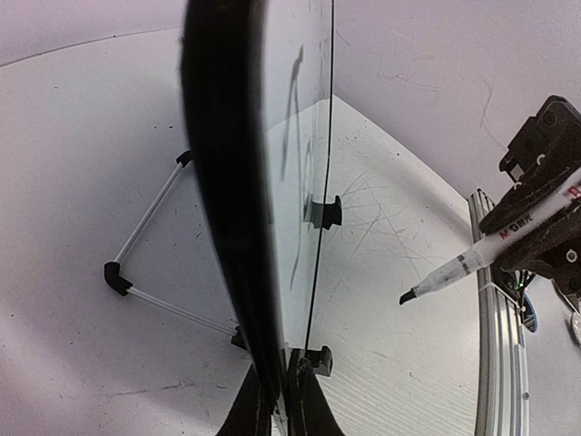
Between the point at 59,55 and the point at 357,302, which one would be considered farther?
the point at 59,55

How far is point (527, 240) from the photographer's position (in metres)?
0.087

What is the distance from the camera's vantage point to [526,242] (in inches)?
3.44

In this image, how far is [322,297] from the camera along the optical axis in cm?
26.6

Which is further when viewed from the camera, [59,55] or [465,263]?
[59,55]

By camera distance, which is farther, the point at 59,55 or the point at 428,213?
the point at 428,213

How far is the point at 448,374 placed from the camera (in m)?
0.265

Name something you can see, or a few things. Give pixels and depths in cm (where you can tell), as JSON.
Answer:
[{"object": "white-barrelled marker", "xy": [472, 263], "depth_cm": 9.9}, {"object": "white wire stand", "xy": [145, 217]}]

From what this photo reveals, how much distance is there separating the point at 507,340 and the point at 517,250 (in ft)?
1.219

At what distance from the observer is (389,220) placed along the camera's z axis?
39.9 centimetres

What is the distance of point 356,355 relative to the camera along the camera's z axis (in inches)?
9.41

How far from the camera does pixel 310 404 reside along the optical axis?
0.209 feet

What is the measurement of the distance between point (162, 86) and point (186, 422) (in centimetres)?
38.2

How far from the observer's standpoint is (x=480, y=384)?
0.273 metres

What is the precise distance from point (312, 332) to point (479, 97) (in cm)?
58.4

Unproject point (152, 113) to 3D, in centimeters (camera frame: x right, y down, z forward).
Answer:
(-15.2, -11.4, 32.5)

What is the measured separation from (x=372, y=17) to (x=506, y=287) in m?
0.574

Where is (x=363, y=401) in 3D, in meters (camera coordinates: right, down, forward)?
(0.065, 0.152, 0.211)
